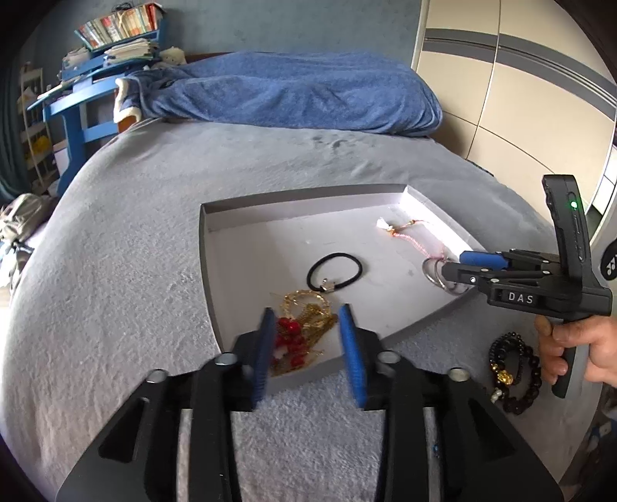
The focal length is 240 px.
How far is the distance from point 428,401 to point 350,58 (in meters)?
1.34

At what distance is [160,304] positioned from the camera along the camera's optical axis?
6.73 inches

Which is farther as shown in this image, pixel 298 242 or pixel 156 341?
pixel 298 242

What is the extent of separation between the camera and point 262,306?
18.6 cm

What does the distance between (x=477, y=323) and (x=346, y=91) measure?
3.209ft

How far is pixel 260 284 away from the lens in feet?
0.67

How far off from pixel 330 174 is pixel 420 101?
77.7 cm

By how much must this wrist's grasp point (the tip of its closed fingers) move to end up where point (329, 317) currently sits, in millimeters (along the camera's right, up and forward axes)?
(16, -13, 48)

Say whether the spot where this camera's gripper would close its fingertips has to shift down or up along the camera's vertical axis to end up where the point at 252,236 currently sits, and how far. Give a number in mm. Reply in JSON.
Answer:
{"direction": "up", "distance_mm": 54}

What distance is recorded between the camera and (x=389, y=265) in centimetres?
24.1

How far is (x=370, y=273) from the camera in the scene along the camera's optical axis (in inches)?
9.02

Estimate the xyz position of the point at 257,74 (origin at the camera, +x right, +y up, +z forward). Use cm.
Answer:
(-22.3, 78.1, 79.1)

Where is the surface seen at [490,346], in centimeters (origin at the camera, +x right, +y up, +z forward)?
(18.0, -9.0, 17.1)

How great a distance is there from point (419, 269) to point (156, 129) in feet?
2.60

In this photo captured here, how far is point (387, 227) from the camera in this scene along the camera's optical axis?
0.937ft

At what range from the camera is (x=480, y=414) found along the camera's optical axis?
4.4 centimetres

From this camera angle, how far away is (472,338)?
7.03 inches

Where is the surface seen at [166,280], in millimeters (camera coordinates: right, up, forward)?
(-130, -23, 189)

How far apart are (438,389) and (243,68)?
1177 millimetres

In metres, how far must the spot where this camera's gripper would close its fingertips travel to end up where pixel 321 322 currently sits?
0.05

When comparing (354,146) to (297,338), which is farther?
(354,146)

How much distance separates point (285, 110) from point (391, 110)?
0.43m

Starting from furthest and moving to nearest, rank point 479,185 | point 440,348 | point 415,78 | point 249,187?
point 415,78
point 479,185
point 249,187
point 440,348

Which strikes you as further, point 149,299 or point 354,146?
point 354,146

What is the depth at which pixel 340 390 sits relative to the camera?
14.2cm

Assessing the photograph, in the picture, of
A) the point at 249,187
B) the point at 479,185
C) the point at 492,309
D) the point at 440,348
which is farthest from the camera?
the point at 479,185

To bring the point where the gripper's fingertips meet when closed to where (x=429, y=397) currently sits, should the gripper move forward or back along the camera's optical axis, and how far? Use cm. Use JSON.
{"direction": "back", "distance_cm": 7.1}
